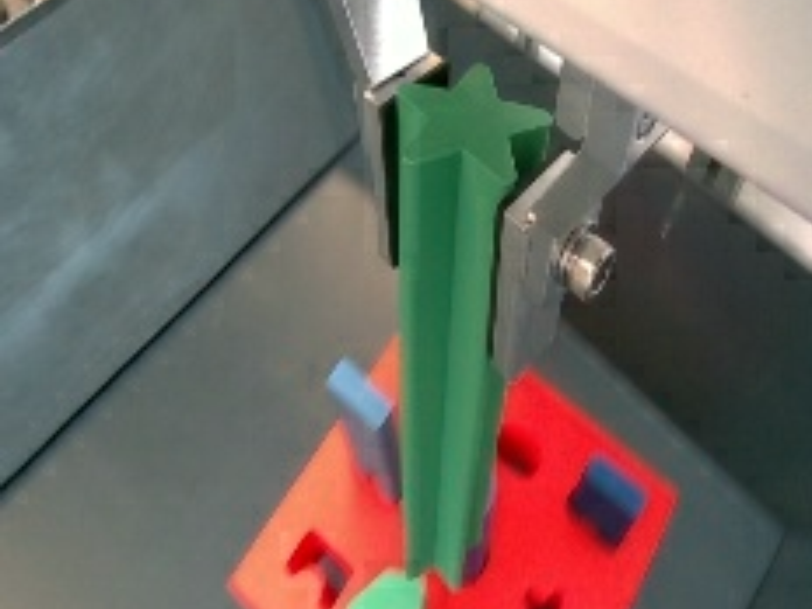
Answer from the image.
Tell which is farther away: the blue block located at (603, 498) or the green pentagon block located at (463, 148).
the blue block

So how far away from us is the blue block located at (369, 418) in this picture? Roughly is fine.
~31 cm

